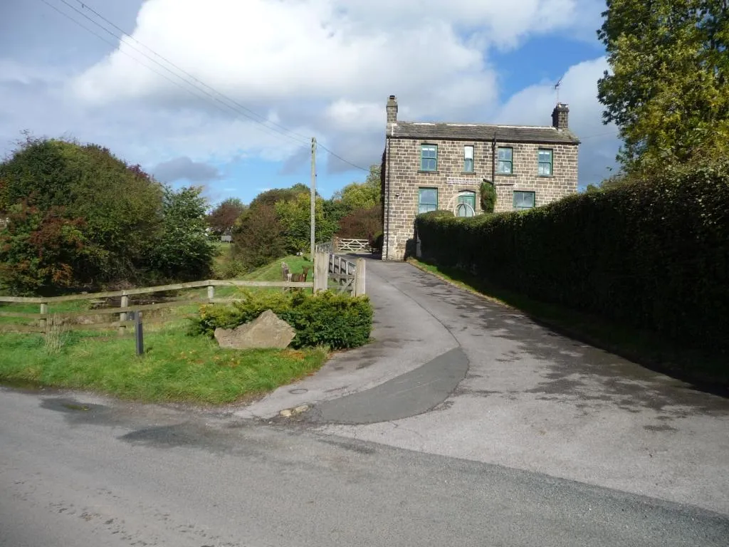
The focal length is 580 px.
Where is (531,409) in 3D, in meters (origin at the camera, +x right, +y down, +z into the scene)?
(2.18, 1.77, 7.62)

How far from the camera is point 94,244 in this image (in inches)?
1305

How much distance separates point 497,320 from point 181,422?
383 inches

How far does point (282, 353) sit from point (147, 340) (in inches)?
138

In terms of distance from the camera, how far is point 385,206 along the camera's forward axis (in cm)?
3875

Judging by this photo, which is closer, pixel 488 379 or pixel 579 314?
pixel 488 379

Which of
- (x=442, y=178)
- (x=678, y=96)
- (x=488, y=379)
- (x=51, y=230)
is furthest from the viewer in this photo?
(x=442, y=178)

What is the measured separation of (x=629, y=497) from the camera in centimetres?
501

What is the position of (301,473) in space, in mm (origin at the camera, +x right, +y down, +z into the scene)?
(-611, 1938, 5664)

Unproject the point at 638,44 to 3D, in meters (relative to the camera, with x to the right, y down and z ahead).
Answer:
(10.26, -8.55, 21.81)

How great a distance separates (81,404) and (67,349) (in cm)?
375

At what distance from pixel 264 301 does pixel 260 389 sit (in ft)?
9.03

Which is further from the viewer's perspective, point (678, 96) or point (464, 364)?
point (678, 96)

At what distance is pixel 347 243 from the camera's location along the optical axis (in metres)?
57.4

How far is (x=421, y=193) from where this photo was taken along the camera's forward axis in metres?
38.7

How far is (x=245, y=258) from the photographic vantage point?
43875 mm

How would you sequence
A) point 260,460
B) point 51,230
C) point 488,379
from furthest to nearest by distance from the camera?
point 51,230 → point 488,379 → point 260,460

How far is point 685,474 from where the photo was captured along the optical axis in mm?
5469

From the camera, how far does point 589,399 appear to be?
8.00 m

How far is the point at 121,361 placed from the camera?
403 inches

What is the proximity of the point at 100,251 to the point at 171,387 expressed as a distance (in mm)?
27339

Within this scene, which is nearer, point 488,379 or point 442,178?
point 488,379

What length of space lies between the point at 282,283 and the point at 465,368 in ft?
15.8
